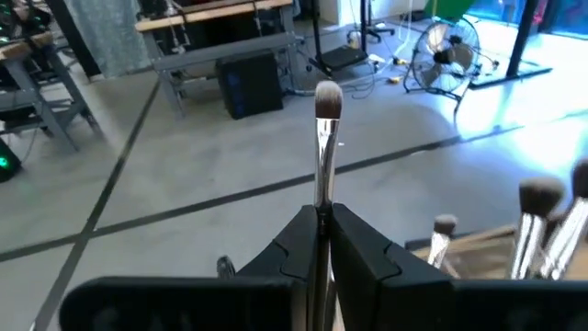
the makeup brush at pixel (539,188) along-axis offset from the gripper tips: 61 millimeters
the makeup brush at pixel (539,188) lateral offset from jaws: 131 millimeters to the right
